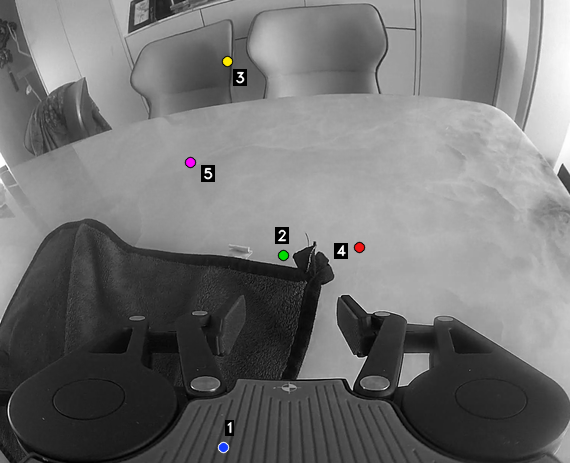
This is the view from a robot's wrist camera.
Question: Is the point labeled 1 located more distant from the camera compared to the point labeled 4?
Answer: No.

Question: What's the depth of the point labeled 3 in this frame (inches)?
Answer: The point labeled 3 sits about 32 in away.

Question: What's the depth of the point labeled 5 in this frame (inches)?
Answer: Its depth is about 13 in.

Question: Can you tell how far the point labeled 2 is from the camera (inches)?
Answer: Roughly 8 in from the viewpoint.

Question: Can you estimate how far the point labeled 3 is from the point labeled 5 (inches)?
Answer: About 27 in.

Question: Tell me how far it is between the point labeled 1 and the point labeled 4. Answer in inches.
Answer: 7 in or so.

